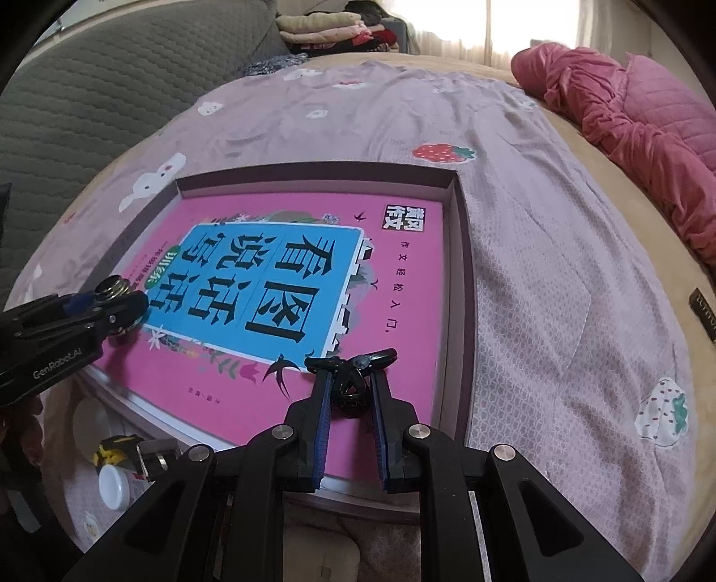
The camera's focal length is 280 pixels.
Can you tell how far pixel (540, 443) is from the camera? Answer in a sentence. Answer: The distance between the lens and pixel (540, 443) is 101 mm.
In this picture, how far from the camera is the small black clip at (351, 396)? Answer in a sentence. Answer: Judging by eye, the small black clip at (351, 396) is 111 mm from the camera.
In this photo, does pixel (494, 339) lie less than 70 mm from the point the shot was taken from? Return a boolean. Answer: false
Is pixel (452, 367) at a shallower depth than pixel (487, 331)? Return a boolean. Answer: true
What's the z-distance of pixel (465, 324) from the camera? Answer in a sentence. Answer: The range from the camera to pixel (465, 324) is 122 mm.
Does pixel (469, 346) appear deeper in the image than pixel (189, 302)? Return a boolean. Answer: false
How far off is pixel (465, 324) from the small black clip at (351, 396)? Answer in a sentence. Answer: Measured in 3D, the distance from the small black clip at (351, 396) to pixel (465, 324) is 61 mm.
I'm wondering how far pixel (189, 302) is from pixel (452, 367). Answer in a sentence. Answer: The real-world distance between pixel (452, 367) and pixel (189, 302) is approximately 174 mm.
